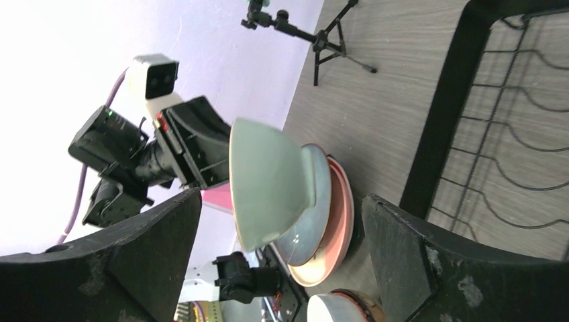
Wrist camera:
Input: What distance along the pointing axis separates the jaws from the dish rack seen at (486, 188) in centimetres?
Output: ~8.0 centimeters.
Input: Measure how far the white bowl seen at (331, 308) is from the gripper's fingertips. (in centimetres)
Output: ~25.1 centimeters.
Input: left or right of the gripper, the dish rack seen at (486, 188)?
Output: Right.
